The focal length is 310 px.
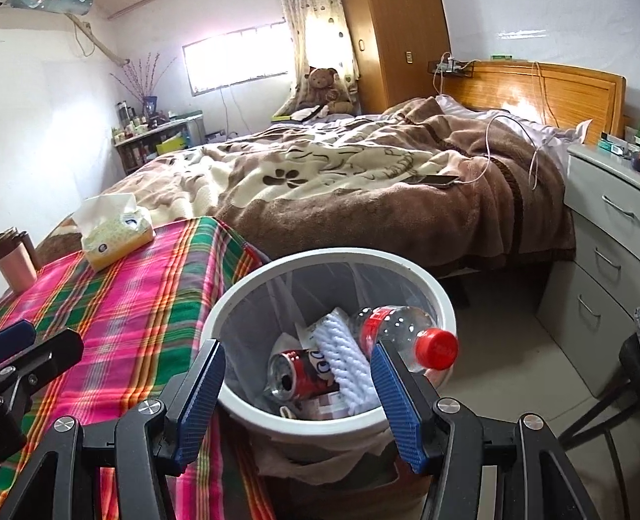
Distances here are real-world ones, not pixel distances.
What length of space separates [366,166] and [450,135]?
0.489m

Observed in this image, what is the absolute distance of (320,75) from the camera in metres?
2.280

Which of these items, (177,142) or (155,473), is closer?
(155,473)

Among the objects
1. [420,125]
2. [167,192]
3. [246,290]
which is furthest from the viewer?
[420,125]

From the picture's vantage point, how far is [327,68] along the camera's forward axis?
7.415 ft

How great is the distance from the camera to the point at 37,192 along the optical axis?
118.2 centimetres

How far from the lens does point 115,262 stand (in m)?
0.448

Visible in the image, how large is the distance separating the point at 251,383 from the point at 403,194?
511 millimetres

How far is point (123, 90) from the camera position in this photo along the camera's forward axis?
209.1cm

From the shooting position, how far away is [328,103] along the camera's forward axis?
234.2 cm

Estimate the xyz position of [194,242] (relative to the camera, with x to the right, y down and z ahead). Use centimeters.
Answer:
(-19.7, -2.8, 45.6)

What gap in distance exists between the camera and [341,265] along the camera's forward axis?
14.78 inches

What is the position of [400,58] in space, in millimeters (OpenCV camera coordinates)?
(567, -1350, 1684)

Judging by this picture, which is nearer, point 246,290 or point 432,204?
point 246,290

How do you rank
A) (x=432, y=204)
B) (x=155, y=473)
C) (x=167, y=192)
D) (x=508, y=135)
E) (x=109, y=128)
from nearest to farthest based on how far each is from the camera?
(x=155, y=473) → (x=432, y=204) → (x=508, y=135) → (x=167, y=192) → (x=109, y=128)

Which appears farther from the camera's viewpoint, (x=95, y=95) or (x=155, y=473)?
(x=95, y=95)

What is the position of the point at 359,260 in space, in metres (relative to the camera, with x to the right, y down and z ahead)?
(0.048, 0.000, 0.365)

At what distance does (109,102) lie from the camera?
1938mm

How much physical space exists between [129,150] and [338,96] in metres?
1.836

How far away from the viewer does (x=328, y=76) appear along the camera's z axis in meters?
2.288

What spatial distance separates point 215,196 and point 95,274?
0.445 meters

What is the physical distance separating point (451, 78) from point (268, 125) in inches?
64.87

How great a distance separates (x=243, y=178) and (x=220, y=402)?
746 mm
